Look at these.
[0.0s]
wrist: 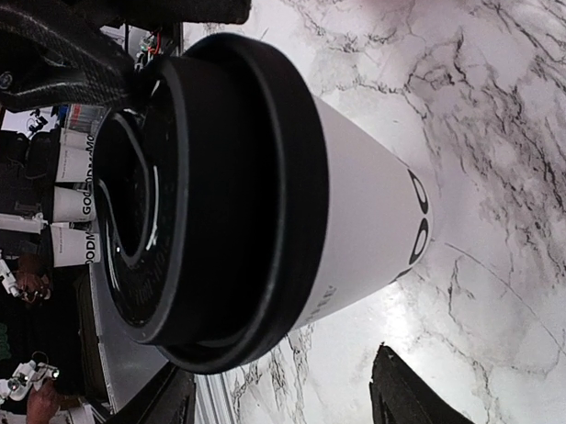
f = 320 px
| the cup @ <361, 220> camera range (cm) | 7.2 |
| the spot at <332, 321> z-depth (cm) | 17.4 |
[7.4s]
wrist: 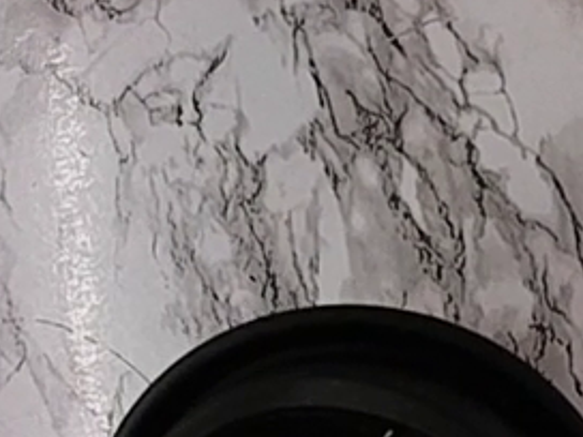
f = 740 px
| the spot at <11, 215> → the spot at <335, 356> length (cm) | 18.1 |
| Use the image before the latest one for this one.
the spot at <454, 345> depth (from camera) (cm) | 12.3 |
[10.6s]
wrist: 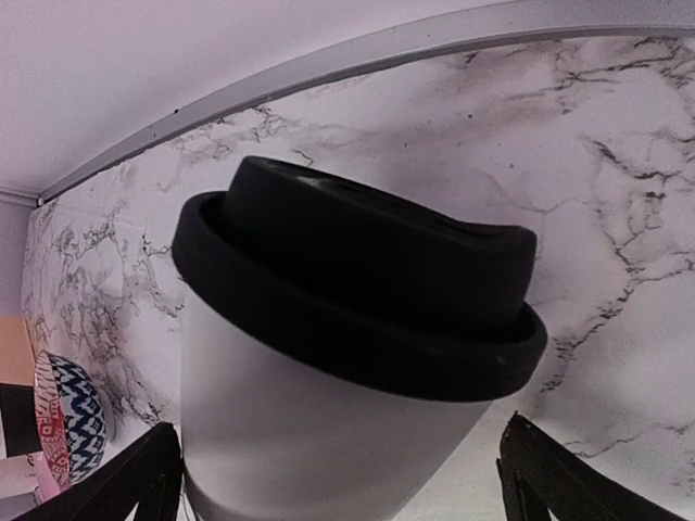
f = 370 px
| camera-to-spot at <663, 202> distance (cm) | 8.5 |
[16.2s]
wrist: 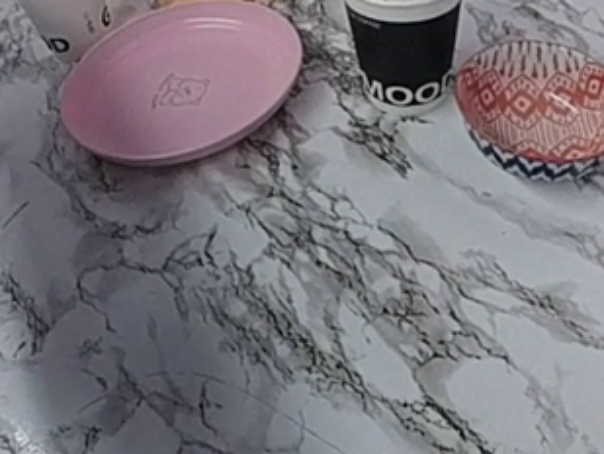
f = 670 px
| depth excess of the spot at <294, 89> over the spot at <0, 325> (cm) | 10.3 |
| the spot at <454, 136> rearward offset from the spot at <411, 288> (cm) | 7.4 |
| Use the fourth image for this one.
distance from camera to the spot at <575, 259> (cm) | 39.9 |
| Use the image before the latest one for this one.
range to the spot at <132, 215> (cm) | 26.6 |
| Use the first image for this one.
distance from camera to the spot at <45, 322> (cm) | 75.6 |
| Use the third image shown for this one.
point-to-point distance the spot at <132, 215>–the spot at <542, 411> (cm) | 29.5 |
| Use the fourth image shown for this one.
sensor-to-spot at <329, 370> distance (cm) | 37.5 |
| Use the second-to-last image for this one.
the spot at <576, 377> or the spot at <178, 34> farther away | spot at <178, 34> |
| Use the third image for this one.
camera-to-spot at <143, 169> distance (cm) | 26.5 |
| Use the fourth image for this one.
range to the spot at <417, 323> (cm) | 38.6 |
